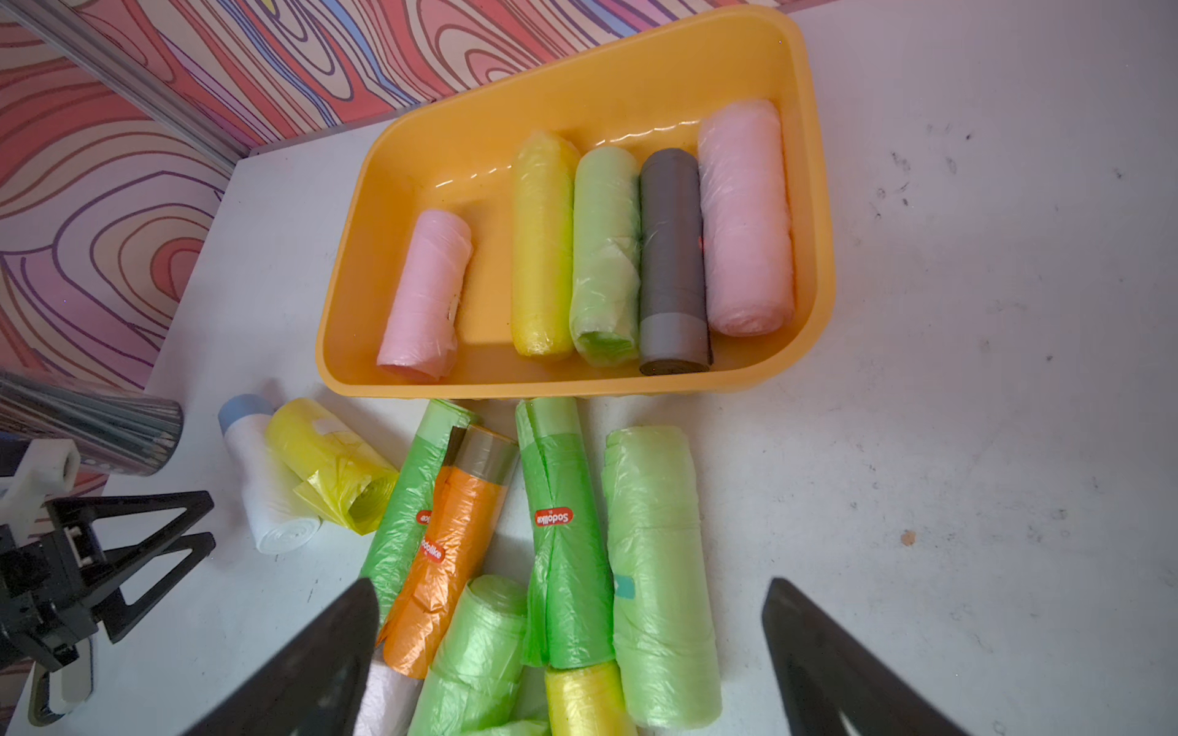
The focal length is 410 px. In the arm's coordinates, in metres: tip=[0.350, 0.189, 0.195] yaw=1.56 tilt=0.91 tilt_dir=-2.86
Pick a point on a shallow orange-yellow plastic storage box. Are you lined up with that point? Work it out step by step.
Shallow orange-yellow plastic storage box: at (632, 93)
Spot straight below the gripper: (660, 574)
Error right in the image ≈ 0.003 m
Error up in the image ≈ 0.325 m
Image right, in the arm's axes = (cos(yaw), sin(yaw)) = (cos(1.56), sin(1.56)) = (0.011, 1.000)
Image up, in the arm's axes = (-sin(yaw), cos(yaw)) = (-1.000, 0.011)
Move = error right * image right + error up * image up = 0.003 * (0.011, 1.000) + 0.325 * (-1.000, 0.011) = (-0.325, 0.007) m
New position = tip + move = (0.350, 0.189) + (-0.325, 0.007) = (0.025, 0.196) m
Distance to move = sqrt((-0.325)^2 + 0.007^2) = 0.325 m
Lined up (within 0.02 m)? 0.325 >= 0.02, so no
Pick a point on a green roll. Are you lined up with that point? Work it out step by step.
Green roll: at (664, 635)
Spot straight below the gripper: (660, 574)
Error right in the image ≈ 0.000 m
Error up in the image ≈ -0.026 m
Image right, in the arm's axes = (cos(yaw), sin(yaw)) = (cos(1.56), sin(1.56)) = (0.011, 1.000)
Image up, in the arm's axes = (-sin(yaw), cos(yaw)) = (-1.000, 0.011)
Move = error right * image right + error up * image up = 0.000 * (0.011, 1.000) + (-0.026) * (-1.000, 0.011) = (0.026, 0.000) m
New position = tip + move = (0.350, 0.189) + (0.026, 0.000) = (0.376, 0.189) m
Distance to move = sqrt(0.026^2 + 0.000^2) = 0.026 m
Lined up (within 0.02 m)? 0.026 >= 0.02, so no
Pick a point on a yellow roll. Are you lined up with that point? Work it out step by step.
Yellow roll: at (350, 479)
Spot straight below the gripper: (660, 574)
Error right in the image ≈ -0.225 m
Error up in the image ≈ 0.055 m
Image right, in the arm's axes = (cos(yaw), sin(yaw)) = (cos(1.56), sin(1.56)) = (0.011, 1.000)
Image up, in the arm's axes = (-sin(yaw), cos(yaw)) = (-1.000, 0.011)
Move = error right * image right + error up * image up = -0.225 * (0.011, 1.000) + 0.055 * (-1.000, 0.011) = (-0.057, -0.224) m
New position = tip + move = (0.350, 0.189) + (-0.057, -0.224) = (0.293, -0.035) m
Distance to move = sqrt((-0.057)^2 + (-0.224)^2) = 0.231 m
Lined up (within 0.02 m)? 0.231 >= 0.02, so no
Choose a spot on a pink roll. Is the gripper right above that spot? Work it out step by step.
Pink roll: at (742, 162)
Spot straight below the gripper: (660, 574)
Error right in the image ≈ 0.072 m
Error up in the image ≈ 0.228 m
Image right, in the arm's axes = (cos(yaw), sin(yaw)) = (cos(1.56), sin(1.56)) = (0.011, 1.000)
Image up, in the arm's axes = (-sin(yaw), cos(yaw)) = (-1.000, 0.011)
Move = error right * image right + error up * image up = 0.072 * (0.011, 1.000) + 0.228 * (-1.000, 0.011) = (-0.227, 0.075) m
New position = tip + move = (0.350, 0.189) + (-0.227, 0.075) = (0.123, 0.264) m
Distance to move = sqrt((-0.227)^2 + 0.075^2) = 0.239 m
Lined up (within 0.02 m)? 0.239 >= 0.02, so no
